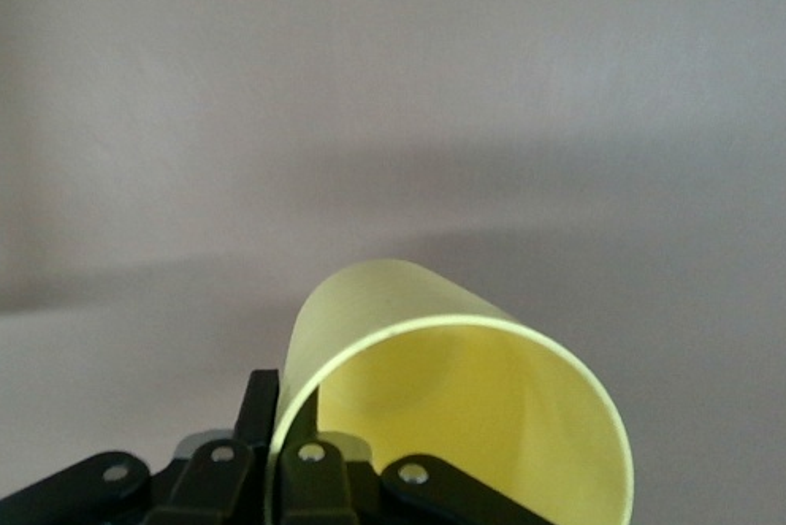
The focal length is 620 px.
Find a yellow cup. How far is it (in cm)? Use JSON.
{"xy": [419, 367], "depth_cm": 20.9}
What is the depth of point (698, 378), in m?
0.314
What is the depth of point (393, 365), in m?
0.213
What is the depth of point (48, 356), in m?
0.287
